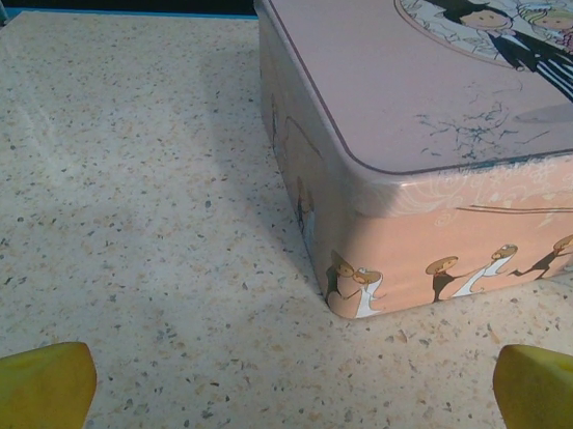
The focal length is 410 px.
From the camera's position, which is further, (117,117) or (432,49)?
(117,117)

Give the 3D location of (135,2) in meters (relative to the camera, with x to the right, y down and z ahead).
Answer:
(-0.159, -0.223, 0.423)

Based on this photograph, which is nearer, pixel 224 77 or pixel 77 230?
pixel 77 230

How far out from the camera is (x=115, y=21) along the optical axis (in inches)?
15.02

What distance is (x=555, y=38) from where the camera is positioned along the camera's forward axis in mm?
180

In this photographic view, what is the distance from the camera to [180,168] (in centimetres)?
24.4

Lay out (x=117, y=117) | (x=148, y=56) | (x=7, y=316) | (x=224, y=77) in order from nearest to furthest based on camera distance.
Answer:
(x=7, y=316) < (x=117, y=117) < (x=224, y=77) < (x=148, y=56)

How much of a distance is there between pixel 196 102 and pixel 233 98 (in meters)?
0.03

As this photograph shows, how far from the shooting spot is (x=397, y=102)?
0.14 m

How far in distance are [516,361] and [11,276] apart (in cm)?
20.8

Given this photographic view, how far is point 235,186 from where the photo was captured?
0.23 m

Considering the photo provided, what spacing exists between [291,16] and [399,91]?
7.5 centimetres

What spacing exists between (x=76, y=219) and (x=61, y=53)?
0.661ft

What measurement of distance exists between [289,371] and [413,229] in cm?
7.8

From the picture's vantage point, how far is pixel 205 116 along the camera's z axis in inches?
11.03

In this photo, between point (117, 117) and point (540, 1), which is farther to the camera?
point (117, 117)

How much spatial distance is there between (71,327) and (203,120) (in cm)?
15.8

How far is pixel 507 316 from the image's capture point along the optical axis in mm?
182

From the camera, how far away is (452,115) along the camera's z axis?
0.453 feet

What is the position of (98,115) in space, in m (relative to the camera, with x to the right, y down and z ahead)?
(-0.131, -0.069, 0.279)

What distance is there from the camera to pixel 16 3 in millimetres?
426

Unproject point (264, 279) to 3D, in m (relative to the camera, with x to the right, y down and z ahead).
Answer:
(-0.011, 0.031, 0.192)

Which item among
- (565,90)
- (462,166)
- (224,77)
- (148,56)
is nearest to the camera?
(462,166)
